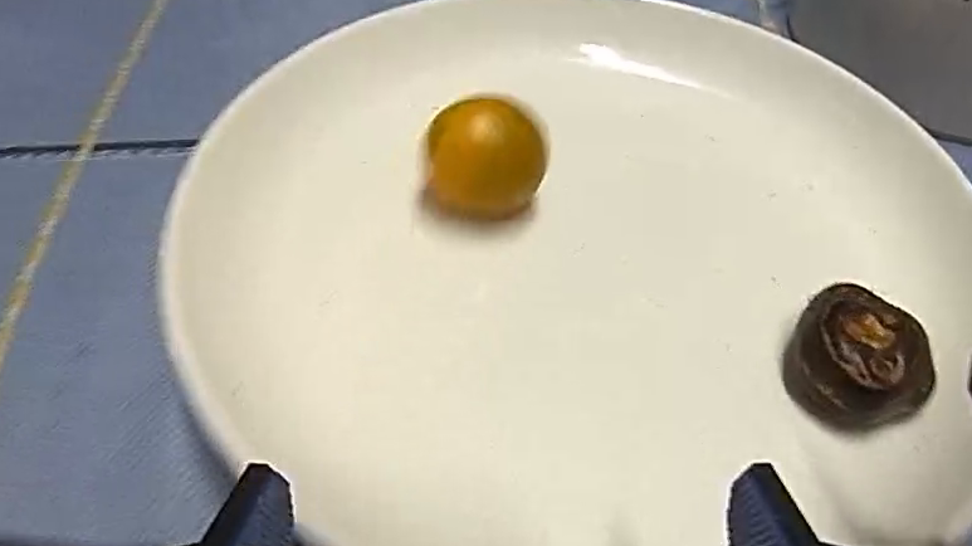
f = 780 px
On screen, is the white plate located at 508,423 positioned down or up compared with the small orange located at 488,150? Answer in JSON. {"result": "down"}
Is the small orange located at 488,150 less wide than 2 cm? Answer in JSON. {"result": false}
